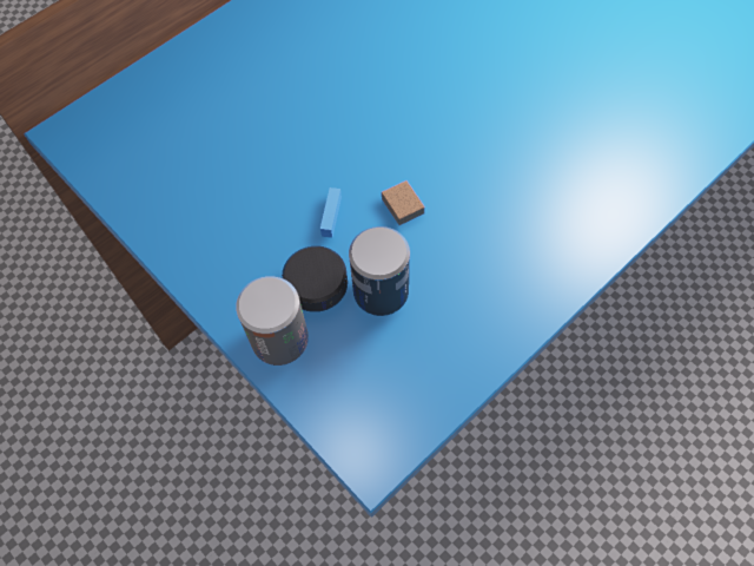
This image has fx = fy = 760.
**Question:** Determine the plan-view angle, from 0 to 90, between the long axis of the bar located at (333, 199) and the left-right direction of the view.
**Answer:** Around 81 deg.

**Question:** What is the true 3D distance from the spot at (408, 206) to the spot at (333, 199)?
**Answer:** Around 0.10 m.

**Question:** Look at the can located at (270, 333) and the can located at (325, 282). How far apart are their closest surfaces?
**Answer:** Around 0.01 m.

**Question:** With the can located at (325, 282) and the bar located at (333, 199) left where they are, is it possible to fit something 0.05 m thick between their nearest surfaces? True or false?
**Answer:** False.

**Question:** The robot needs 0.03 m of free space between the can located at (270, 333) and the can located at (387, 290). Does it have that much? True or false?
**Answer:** True.

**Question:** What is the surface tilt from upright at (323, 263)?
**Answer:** Around 90 deg.

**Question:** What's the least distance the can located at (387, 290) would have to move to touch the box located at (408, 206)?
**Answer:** Around 0.07 m.

